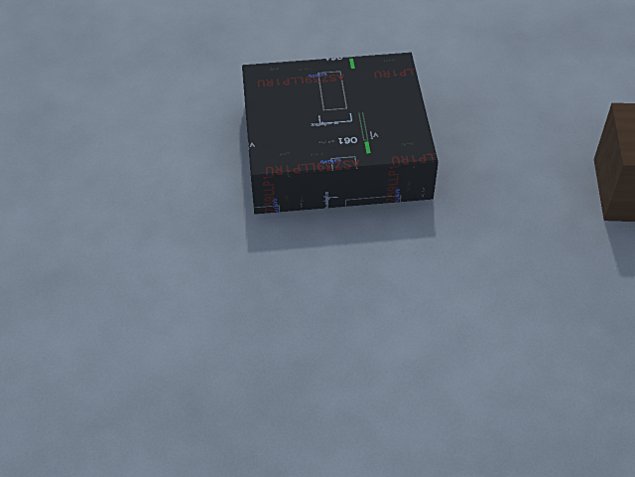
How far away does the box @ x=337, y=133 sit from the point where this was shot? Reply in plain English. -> Around 45.1 cm.
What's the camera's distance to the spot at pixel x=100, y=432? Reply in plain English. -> Maybe 38.8 cm.
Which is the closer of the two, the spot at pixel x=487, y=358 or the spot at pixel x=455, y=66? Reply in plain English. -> That's the spot at pixel x=487, y=358.
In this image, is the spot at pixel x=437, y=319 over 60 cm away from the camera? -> No
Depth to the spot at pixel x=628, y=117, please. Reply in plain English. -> I'd say 44.1 cm.
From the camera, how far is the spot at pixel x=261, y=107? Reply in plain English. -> Approximately 46.2 cm.
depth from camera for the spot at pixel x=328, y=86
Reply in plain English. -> 47.1 cm from the camera.
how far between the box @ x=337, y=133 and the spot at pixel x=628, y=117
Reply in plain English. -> Roughly 13.2 cm.
